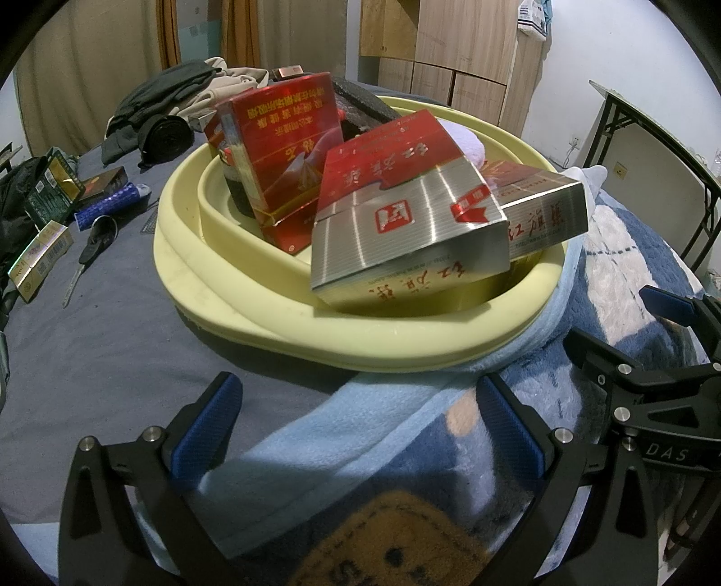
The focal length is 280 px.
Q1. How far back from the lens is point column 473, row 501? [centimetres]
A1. approximately 6.9cm

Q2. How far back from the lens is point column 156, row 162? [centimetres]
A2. approximately 22.5cm

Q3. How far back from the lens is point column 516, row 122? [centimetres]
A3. approximately 124.4cm

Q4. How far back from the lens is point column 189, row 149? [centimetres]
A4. approximately 24.1cm

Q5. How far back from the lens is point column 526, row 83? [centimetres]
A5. approximately 102.0cm

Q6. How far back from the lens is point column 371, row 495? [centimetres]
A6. approximately 7.1cm

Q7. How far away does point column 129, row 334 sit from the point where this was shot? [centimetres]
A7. approximately 10.2cm

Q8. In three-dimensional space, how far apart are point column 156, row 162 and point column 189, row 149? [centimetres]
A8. approximately 4.2cm

